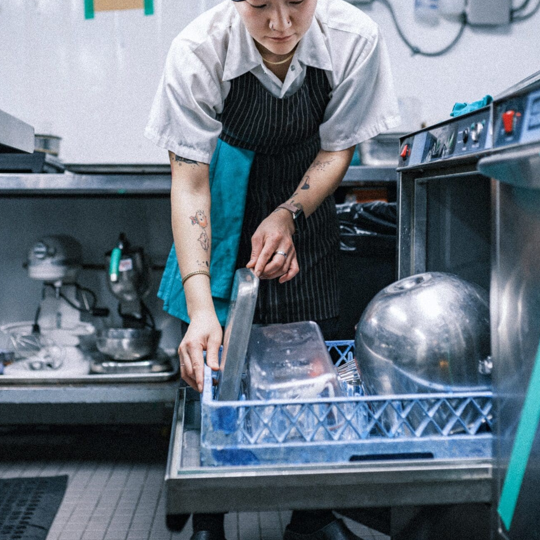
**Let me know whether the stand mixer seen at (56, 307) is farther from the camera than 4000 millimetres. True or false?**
false

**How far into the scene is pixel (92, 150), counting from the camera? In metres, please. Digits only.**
2.420

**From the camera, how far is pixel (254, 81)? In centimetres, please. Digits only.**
133.6

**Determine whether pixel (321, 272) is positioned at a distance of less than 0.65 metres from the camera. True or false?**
false

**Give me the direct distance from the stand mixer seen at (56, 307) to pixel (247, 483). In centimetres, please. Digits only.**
146.8

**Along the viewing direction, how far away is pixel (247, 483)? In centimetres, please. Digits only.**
88.0

